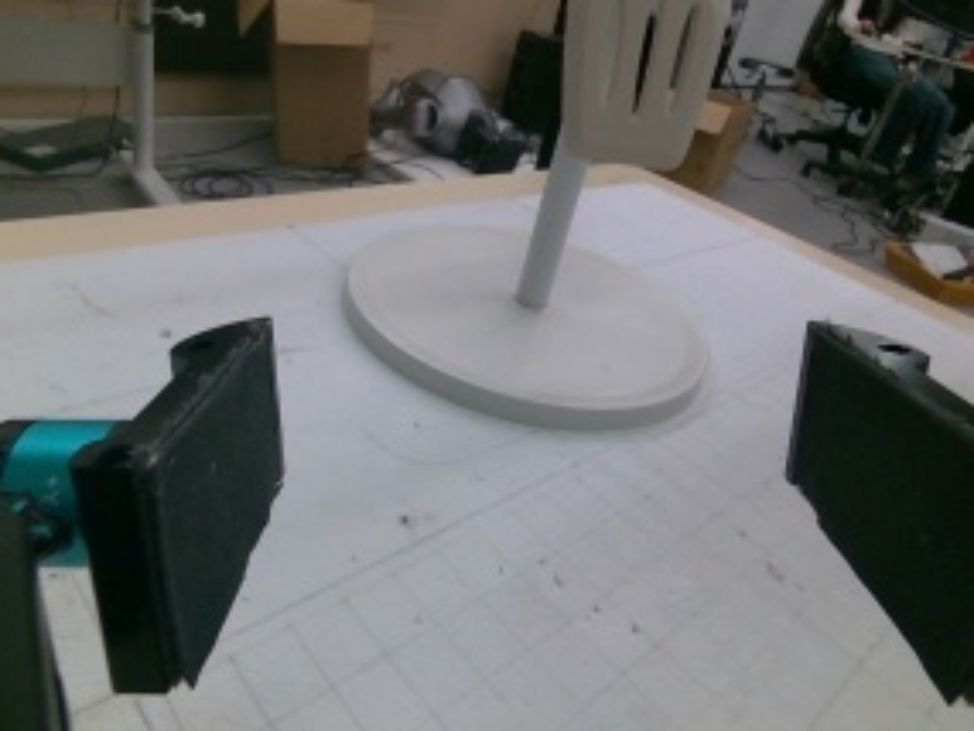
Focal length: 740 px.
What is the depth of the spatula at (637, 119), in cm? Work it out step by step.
True size ≈ 6.3 cm
Edges: (564, 106), (691, 129)
Apparent size = √((691 − 564)² + (129 − 106)²) = 129 px
Depth = focal length × true size ÷ apparent size = 740 × 6.3 ÷ 129 = 36.1 cm
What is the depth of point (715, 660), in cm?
24.4
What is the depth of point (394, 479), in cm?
29.1
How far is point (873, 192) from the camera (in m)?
3.688
